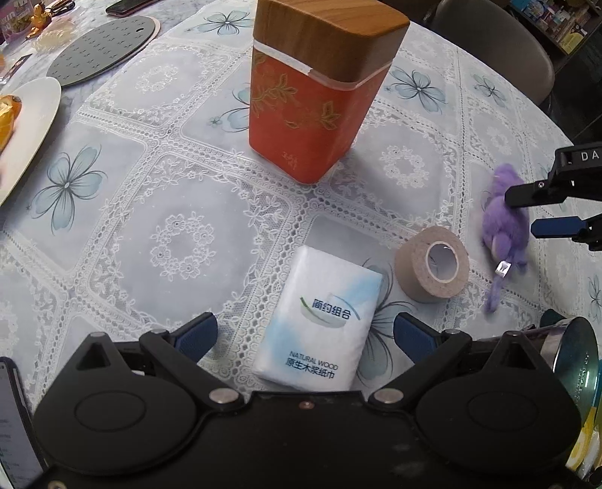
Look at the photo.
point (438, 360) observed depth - 7.4 cm.
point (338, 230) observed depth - 20.2 cm.
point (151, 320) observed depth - 15.8 cm.
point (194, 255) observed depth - 17.7 cm.
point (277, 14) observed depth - 9.7 cm.
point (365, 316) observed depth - 15.9 cm.
